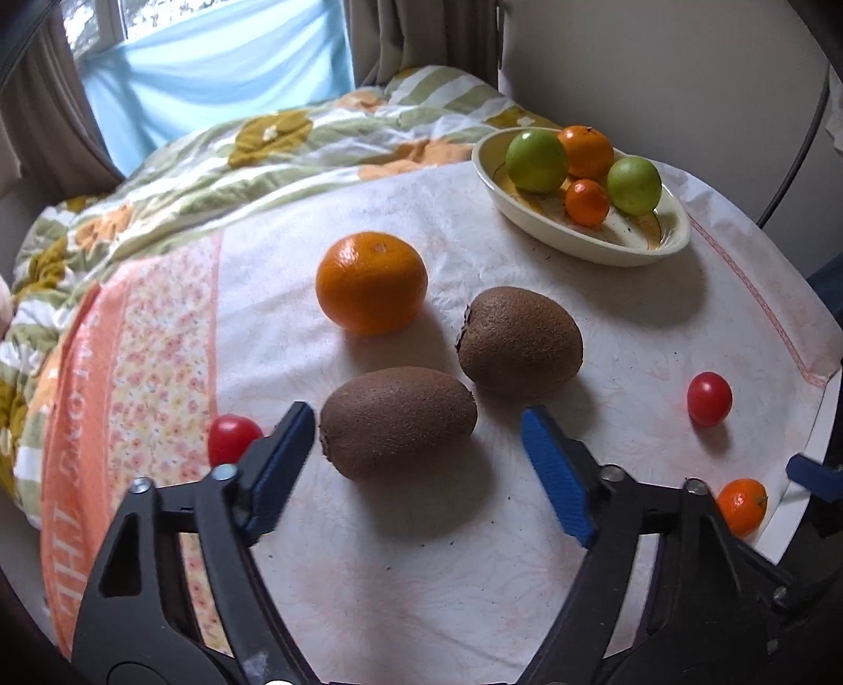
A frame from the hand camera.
From the camera's view, does putting your hand on the right side of the small red tomato at [232, 433] and pushing move the small red tomato at [232, 433] toward the large orange at [370, 276]?
A) no B) yes
A) no
From the viewpoint of someone looking back toward the camera, is the large orange at [370, 276] left of the small red tomato at [232, 433]?
A) yes B) no
A) yes
With scissors working down from the picture's top, which of the large orange at [370, 276] or the small red tomato at [232, 433] do they reach first?
A) the small red tomato B) the large orange
B) the large orange
Placing a thin print of this photo face down on a lightbox and looking down through the paper, which side would the bowl at [607, 243] appear on: right or left?
A) left B) right
A) left
Would the bowl at [607, 243] be on the left or right hand side of a person facing the camera head-on?
A) left B) right
A) left
